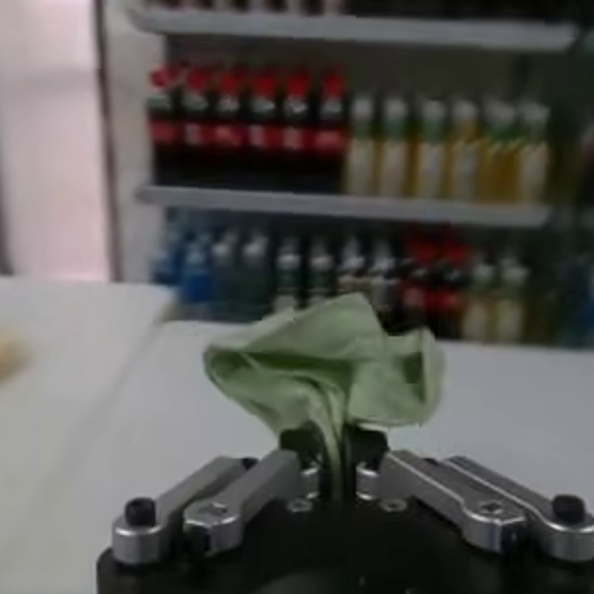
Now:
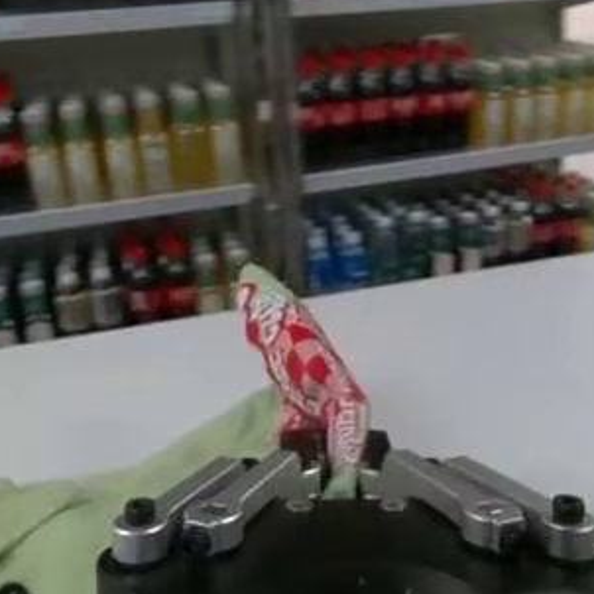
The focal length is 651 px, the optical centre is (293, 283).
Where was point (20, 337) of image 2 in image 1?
[302, 304]
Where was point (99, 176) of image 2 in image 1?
[407, 175]
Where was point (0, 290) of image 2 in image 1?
[294, 259]
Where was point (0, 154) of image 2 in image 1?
[327, 140]
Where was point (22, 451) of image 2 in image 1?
[473, 438]
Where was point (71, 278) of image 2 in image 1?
[357, 262]
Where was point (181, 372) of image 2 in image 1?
[591, 402]
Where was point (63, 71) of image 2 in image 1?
[383, 70]
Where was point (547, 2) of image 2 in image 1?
out of view
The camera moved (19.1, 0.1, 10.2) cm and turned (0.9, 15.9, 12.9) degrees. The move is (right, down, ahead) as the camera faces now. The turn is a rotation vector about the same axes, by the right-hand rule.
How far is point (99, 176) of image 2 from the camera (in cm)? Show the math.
Same point in image 1: (407, 175)
Lens distortion: small
With the camera's turn undone = (407, 175) rotated by (-0.9, -15.9, -12.9) degrees = (201, 184)
Shift in x = 201 - 99 = 102 px
Pixels from centre = 201 - 293 = -92 px
Depth = (focal length * move right - pixels from centre * move ahead) / shift = (651 * 19.1 - (-92) * 10.2) / 102 = (12434.1 - (-938.4)) / 102 = 13372.5 / 102 = 131.1 cm
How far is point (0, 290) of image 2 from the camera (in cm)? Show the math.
Same point in image 1: (294, 259)
Lens distortion: small
With the camera's turn undone = (294, 259) rotated by (-0.9, -15.9, -12.9) degrees = (106, 290)
Shift in x = 106 - 0 = 106 px
Pixels from centre = 106 - 293 = -187 px
Depth = (focal length * move right - pixels from centre * move ahead) / shift = (651 * 19.1 - (-187) * 10.2) / 106 = (12434.1 - (-1907.4)) / 106 = 14341.5 / 106 = 135.3 cm
